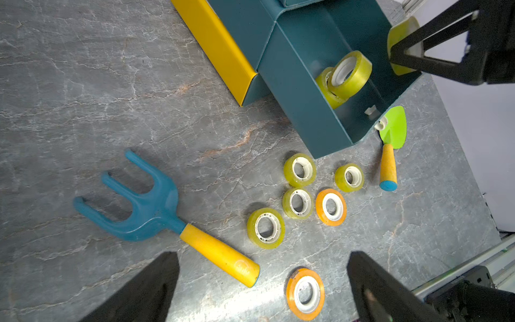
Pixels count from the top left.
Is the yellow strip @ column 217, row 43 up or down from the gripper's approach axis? up
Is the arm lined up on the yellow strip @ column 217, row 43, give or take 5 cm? nope
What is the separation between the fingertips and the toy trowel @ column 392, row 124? 0.432 m
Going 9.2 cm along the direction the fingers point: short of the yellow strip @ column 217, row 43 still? yep
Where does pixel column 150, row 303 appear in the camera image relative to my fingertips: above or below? below
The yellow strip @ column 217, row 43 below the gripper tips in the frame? nope
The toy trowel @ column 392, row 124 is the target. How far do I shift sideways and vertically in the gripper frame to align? right 0.289 m, down 0.028 m
